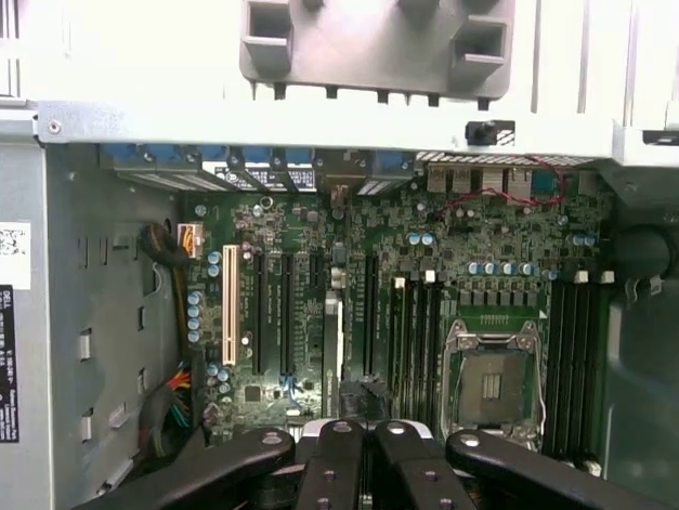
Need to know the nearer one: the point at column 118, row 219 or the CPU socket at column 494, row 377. The point at column 118, row 219, it seems.
